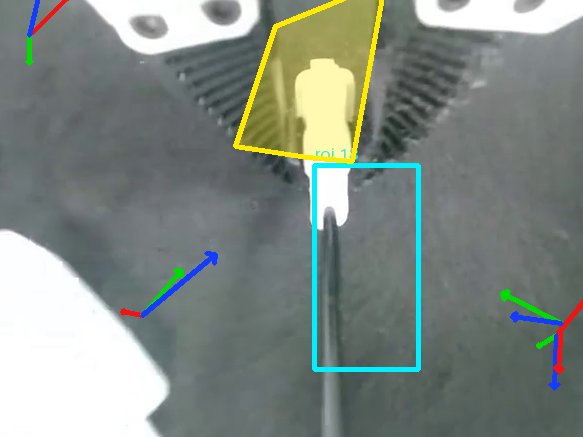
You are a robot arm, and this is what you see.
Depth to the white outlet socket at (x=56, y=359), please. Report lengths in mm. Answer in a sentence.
The camera is separated from the white outlet socket at (x=56, y=359) by 95mm.
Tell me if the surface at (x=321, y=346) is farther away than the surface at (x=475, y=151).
No
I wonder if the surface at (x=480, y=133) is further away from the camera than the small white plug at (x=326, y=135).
Yes
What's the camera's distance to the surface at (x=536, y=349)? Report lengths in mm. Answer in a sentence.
From the lens, the surface at (x=536, y=349) is about 113mm away.
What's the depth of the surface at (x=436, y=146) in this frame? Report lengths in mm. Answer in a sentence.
The surface at (x=436, y=146) lies at roughly 139mm from the camera.
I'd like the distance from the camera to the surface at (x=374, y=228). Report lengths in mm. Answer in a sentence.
In this image, the depth of the surface at (x=374, y=228) is roughly 128mm.
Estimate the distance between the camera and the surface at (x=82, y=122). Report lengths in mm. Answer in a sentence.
The surface at (x=82, y=122) lies at roughly 144mm from the camera.
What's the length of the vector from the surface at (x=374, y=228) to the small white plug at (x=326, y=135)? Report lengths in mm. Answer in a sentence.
A string stretched from the surface at (x=374, y=228) to the small white plug at (x=326, y=135) would measure 30mm.
